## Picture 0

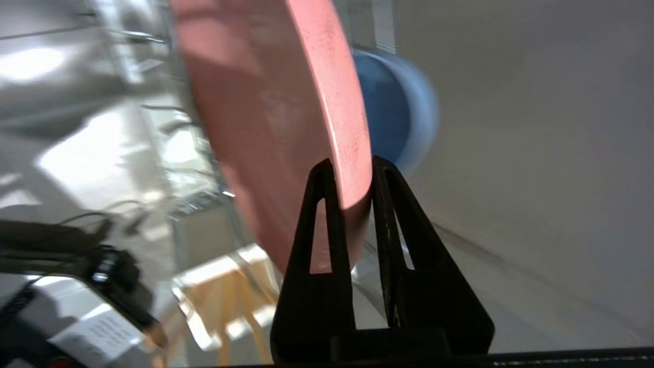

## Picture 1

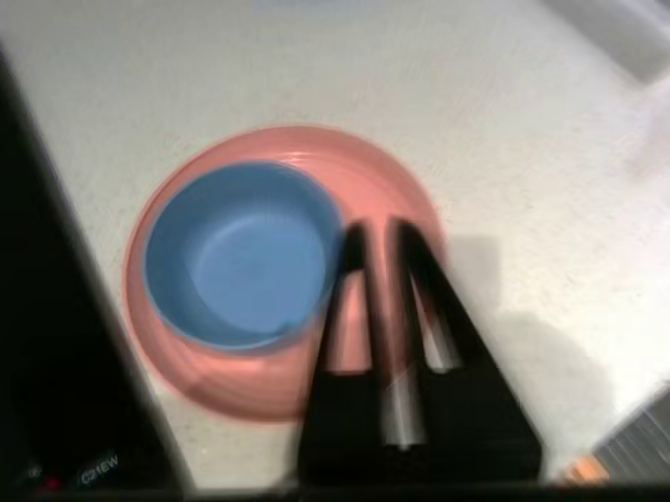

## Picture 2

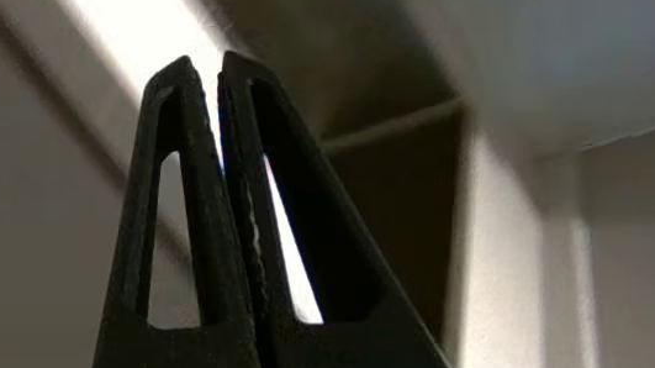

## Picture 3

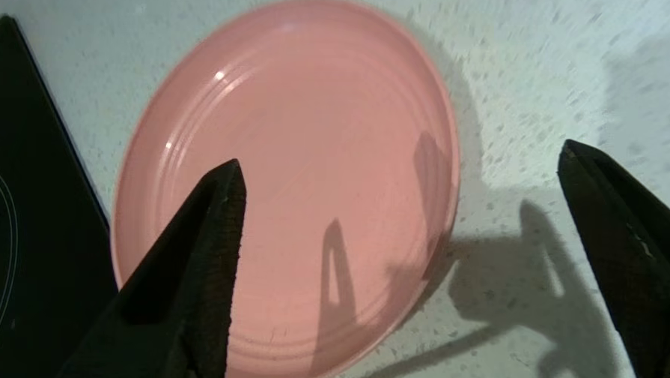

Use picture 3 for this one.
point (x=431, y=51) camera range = 26 centimeters.
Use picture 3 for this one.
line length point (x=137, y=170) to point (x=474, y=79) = 19 centimeters.
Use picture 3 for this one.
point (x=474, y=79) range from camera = 25 centimeters.
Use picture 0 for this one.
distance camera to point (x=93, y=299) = 56 centimeters.
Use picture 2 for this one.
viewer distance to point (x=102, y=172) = 52 centimeters.
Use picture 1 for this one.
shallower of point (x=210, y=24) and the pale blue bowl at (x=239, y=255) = The pale blue bowl at (x=239, y=255).
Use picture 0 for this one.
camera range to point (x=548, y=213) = 35 centimeters.
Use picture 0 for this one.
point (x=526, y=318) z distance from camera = 41 centimeters.
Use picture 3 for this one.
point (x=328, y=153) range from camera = 26 centimeters.
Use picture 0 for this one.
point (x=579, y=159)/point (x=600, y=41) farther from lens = Point (x=579, y=159).
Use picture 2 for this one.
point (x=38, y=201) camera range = 54 centimeters.
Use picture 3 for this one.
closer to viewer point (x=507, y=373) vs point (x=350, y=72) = Point (x=507, y=373).
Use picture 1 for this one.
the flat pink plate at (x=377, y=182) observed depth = 33 centimeters.
